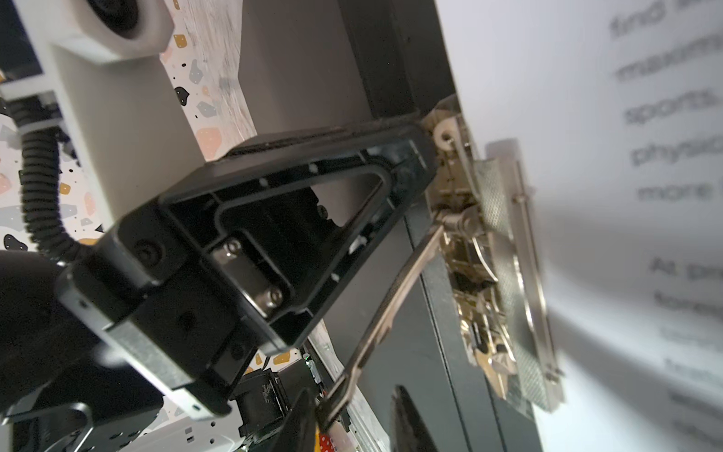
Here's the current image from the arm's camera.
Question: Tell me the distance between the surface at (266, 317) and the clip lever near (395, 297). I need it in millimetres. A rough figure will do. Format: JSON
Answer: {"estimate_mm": 45}

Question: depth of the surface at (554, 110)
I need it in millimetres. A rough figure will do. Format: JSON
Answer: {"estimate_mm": 63}

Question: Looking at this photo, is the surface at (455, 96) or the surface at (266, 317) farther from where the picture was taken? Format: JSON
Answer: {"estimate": "surface at (266, 317)"}

